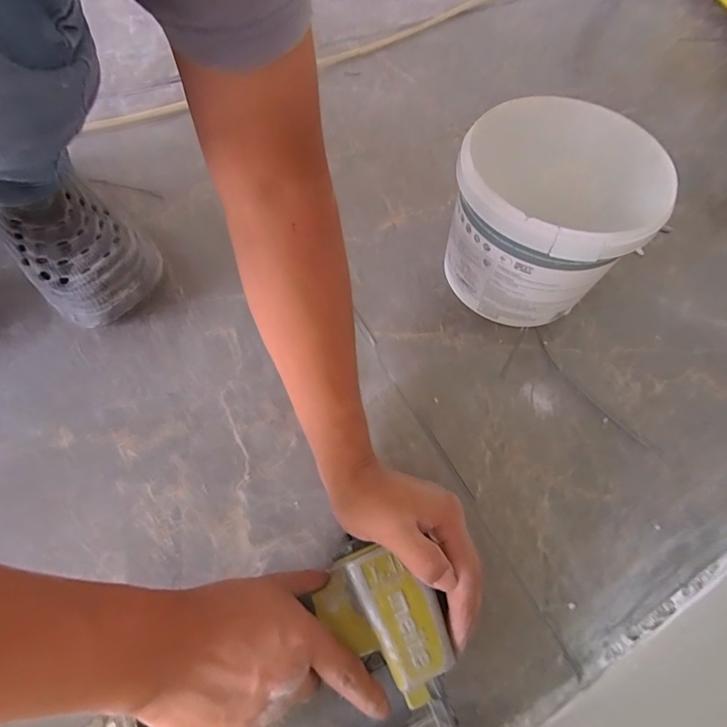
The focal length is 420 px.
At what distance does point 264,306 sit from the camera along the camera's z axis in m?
0.333

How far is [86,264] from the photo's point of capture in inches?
16.39

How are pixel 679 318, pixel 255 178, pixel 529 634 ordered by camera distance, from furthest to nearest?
pixel 679 318 → pixel 529 634 → pixel 255 178

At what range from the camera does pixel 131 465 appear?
388mm

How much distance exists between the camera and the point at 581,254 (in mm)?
353

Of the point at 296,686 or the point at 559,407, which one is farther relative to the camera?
the point at 559,407

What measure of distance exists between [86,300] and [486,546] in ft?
1.455

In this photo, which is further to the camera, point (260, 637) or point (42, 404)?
point (42, 404)

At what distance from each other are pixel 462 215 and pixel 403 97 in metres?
0.385

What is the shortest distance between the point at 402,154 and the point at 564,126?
10.24 inches

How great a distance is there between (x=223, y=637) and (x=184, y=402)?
228 millimetres

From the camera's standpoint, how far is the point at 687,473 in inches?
16.34

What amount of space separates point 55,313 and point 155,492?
237 millimetres

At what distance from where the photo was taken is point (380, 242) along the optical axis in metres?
0.531

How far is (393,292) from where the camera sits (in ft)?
1.647

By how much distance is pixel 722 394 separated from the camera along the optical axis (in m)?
0.462

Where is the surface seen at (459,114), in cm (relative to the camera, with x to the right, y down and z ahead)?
(15.1, -39.0, 65.9)

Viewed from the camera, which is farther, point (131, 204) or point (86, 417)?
point (131, 204)

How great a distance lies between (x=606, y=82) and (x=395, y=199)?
54.2 centimetres

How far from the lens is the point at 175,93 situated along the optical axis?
647mm

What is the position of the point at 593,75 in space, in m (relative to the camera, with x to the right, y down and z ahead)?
(0.438, -0.550, 0.801)

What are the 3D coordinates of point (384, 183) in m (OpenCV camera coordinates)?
(0.030, -0.252, 0.591)

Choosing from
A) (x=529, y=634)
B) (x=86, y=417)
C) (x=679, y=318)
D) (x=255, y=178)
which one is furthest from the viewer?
(x=679, y=318)
